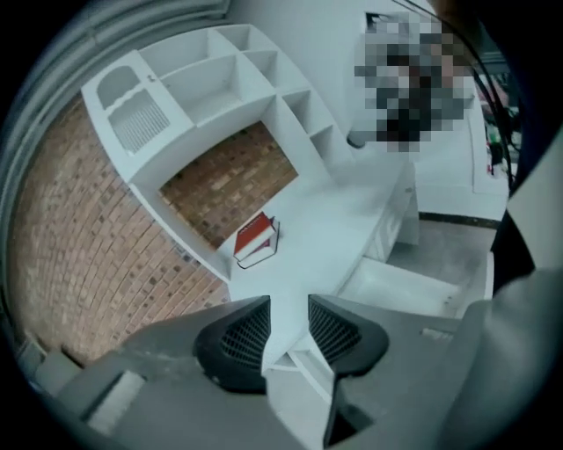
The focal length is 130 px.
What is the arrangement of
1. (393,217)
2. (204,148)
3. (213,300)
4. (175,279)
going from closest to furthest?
(393,217), (204,148), (175,279), (213,300)

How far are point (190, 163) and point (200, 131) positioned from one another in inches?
10.62

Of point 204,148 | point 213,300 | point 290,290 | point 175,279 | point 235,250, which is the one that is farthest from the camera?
point 213,300

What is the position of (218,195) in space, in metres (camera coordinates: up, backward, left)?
(0.176, -0.674, 0.365)

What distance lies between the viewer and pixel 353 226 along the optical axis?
32.4 cm

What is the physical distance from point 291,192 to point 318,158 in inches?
9.52

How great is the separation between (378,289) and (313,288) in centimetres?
23.2

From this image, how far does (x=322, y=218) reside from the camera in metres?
0.43

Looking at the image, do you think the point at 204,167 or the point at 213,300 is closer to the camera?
the point at 204,167

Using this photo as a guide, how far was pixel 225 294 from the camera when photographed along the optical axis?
2.449ft

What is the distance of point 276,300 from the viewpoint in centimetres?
28.5

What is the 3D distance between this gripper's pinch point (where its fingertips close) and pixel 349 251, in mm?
212

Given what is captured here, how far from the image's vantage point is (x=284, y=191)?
75.5 centimetres

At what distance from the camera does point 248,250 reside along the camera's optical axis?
0.43 metres

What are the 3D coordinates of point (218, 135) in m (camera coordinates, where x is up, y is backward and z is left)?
(0.431, -0.511, 0.311)

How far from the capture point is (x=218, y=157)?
642 mm

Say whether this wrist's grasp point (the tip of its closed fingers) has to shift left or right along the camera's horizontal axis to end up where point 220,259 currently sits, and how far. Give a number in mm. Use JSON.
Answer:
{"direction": "left", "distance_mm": 321}

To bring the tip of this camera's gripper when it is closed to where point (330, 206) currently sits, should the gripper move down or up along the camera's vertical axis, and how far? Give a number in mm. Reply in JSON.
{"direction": "up", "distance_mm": 130}

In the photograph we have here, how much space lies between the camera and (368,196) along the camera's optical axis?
1.211 ft

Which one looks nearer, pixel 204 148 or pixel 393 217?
pixel 393 217

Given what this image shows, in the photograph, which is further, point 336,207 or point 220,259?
point 220,259

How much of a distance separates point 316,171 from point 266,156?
333 mm

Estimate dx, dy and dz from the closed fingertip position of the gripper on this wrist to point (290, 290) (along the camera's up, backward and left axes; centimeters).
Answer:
(-9.2, -17.7, -0.5)

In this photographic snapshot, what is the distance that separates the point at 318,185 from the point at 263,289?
559 millimetres

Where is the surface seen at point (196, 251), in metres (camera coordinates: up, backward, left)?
(-0.086, -0.414, 0.311)

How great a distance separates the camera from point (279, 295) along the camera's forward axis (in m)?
0.29

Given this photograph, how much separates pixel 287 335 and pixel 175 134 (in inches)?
24.29
